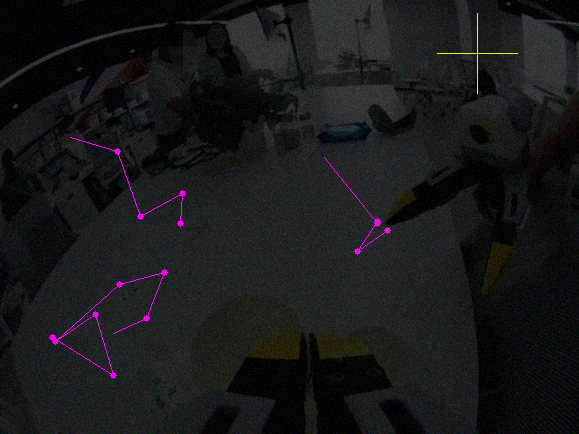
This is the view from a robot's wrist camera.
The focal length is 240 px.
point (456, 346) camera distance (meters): 0.214
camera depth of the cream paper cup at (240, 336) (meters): 0.116
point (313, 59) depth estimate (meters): 4.529
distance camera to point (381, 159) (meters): 0.606
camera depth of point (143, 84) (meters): 4.201
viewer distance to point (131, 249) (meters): 0.533
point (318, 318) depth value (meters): 0.304
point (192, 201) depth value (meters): 0.645
